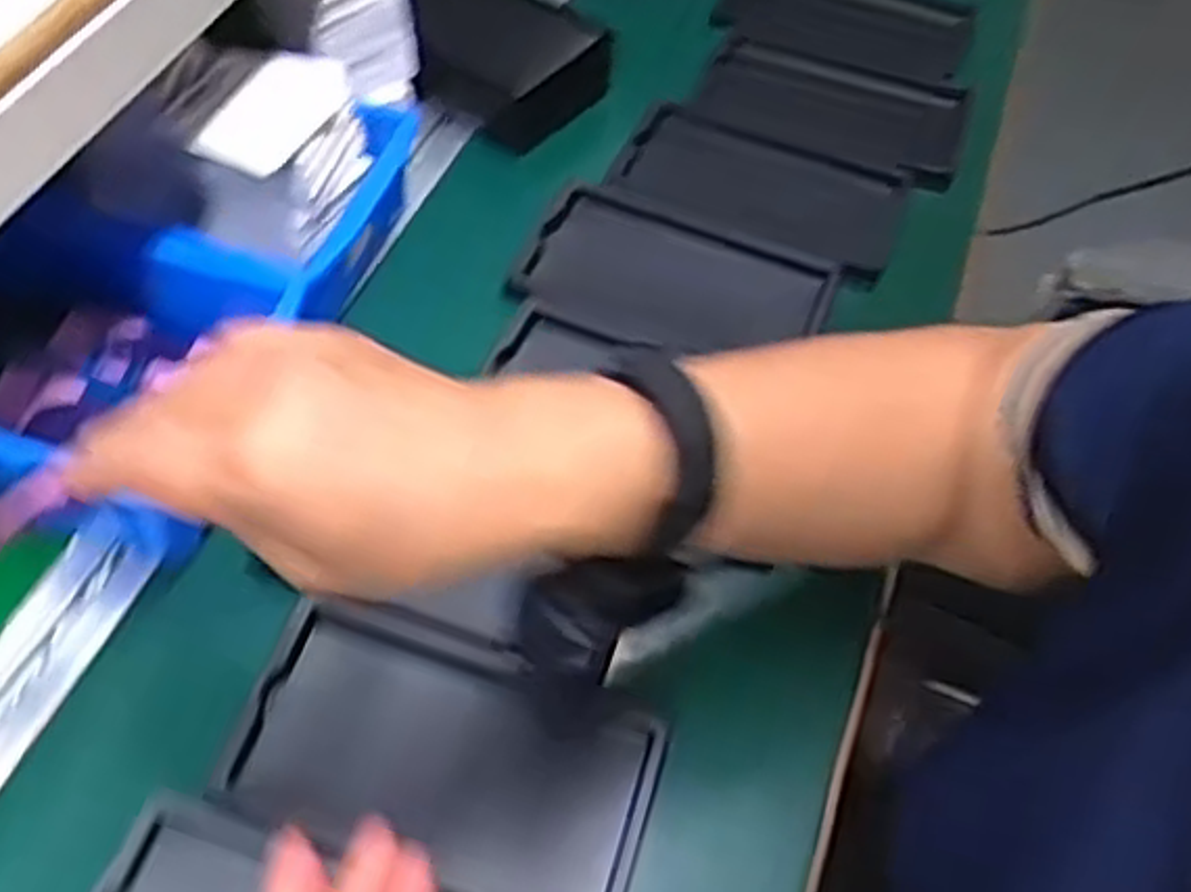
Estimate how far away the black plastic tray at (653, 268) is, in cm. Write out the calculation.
Edges: (537, 233), (817, 331)
Actual size ≈ 16.0 cm
Size in the image = √((817 - 537)² + (331 - 233)²) = 297 px
Focal length ≈ 1190 px
Distance = focal length × actual size / size in the image = 1190 × 16.0 / 297 = 64.1 cm
